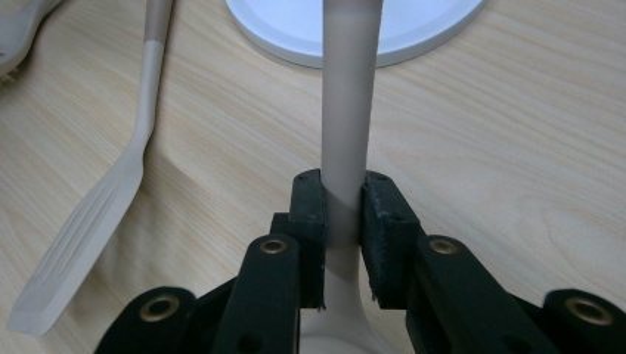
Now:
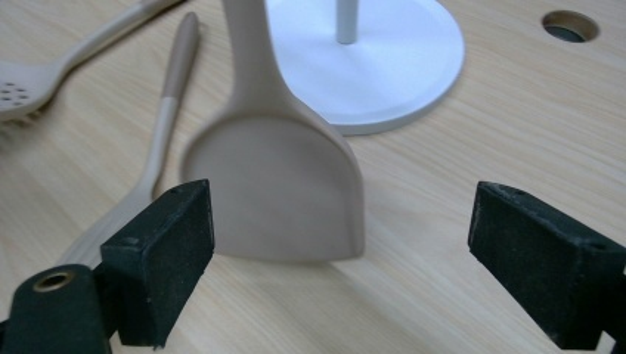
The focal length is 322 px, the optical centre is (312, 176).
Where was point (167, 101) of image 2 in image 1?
[151, 45]
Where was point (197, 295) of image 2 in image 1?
[204, 260]
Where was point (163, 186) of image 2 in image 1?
[158, 144]
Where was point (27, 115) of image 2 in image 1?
[8, 74]
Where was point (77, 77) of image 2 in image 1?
[52, 25]
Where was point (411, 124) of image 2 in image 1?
[436, 50]
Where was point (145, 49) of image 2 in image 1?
out of view
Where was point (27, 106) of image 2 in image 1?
[6, 64]
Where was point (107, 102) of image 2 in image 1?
[88, 52]
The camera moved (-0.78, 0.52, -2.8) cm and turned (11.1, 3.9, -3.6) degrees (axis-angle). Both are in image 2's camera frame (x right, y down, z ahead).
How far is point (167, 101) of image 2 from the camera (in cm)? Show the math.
In image 1: (151, 45)
Lens distortion: small
With the camera's turn undone = (151, 45) rotated by (-11.1, -3.9, 3.6) degrees = (140, 100)
Shift in x = 140 - 167 = -27 px
Pixels from centre = 140 - 312 = -172 px
Depth = (focal length * move right - pixels from centre * move ahead) / shift = (322 * (-0.78) - (-172) * (-2.8)) / (-27) = (-251.16 - 481.6) / (-27) = -732.76 / (-27) = 27.1 cm
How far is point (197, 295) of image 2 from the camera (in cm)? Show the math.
In image 1: (204, 260)
Lens distortion: small
With the camera's turn undone = (204, 260) rotated by (-11.1, -3.9, 3.6) degrees = (162, 326)
Shift in x = 162 - 197 = -35 px
Pixels from centre = 162 - 312 = -150 px
Depth = (focal length * move right - pixels from centre * move ahead) / shift = (322 * (-0.78) - (-150) * (-2.8)) / (-35) = (-251.16 - 420) / (-35) = -671.16 / (-35) = 19.2 cm
